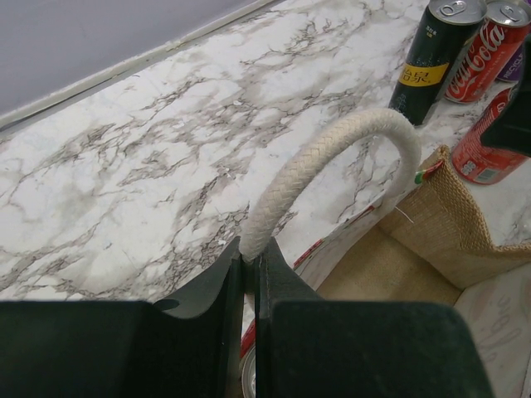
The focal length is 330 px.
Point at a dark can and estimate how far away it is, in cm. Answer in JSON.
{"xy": [450, 22], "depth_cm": 30.2}
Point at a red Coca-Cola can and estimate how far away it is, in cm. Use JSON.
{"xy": [504, 31], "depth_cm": 35.1}
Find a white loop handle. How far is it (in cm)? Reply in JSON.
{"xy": [387, 123], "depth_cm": 11.0}
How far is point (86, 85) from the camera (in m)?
0.479
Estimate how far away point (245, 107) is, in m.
0.452
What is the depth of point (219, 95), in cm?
46.2
